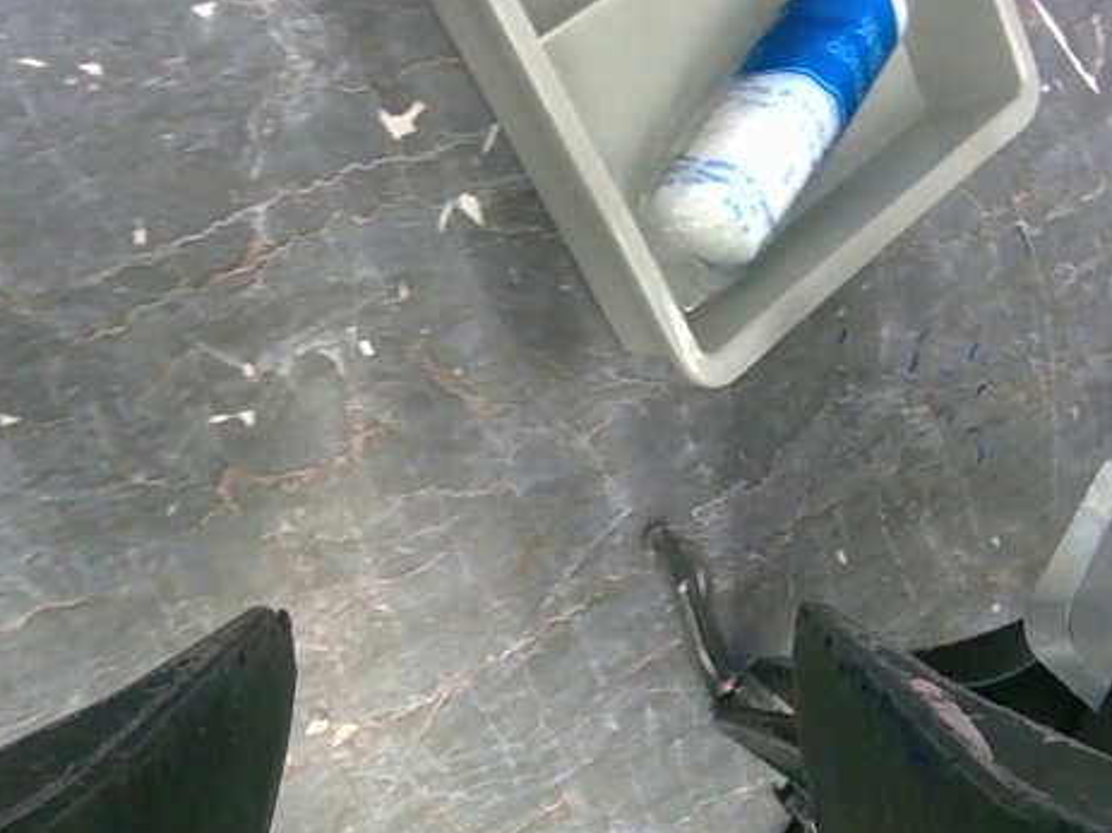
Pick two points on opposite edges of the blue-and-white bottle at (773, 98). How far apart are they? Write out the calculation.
Actual span ≈ 2.8 cm
Edge pixels: (740, 75), (834, 142)
Apparent span = √((834 - 740)² + (142 - 75)²) = 115 px
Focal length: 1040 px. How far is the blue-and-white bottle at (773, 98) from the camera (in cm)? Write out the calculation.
Distance from the camera = focal length · actual span / apparent span = 1040 · 2.8 / 115 = 25.3 cm
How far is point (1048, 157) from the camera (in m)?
0.345
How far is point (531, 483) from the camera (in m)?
0.265
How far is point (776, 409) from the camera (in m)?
0.302
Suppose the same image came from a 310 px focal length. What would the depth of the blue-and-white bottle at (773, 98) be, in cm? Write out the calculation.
Distance from the camera = focal length · actual span / apparent span = 310 · 2.8 / 115 = 7.5 cm
